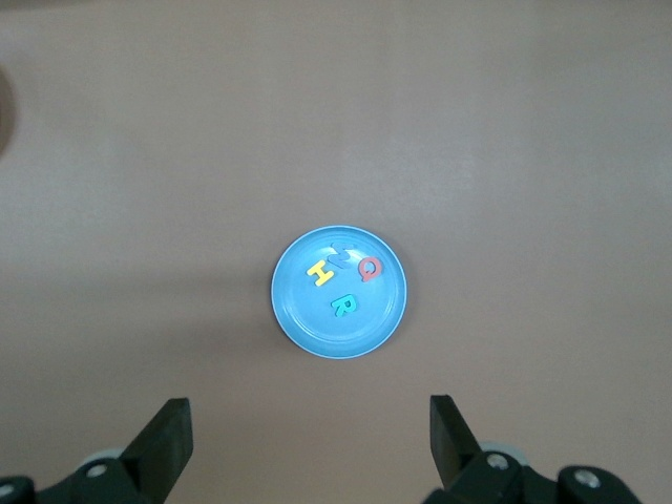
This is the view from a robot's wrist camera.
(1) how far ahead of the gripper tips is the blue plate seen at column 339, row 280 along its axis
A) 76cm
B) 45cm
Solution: B) 45cm
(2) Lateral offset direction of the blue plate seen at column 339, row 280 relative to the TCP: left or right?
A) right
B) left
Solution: A) right
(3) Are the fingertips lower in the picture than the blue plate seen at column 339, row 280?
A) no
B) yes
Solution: B) yes
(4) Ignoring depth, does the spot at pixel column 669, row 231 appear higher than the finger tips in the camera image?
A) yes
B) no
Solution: A) yes
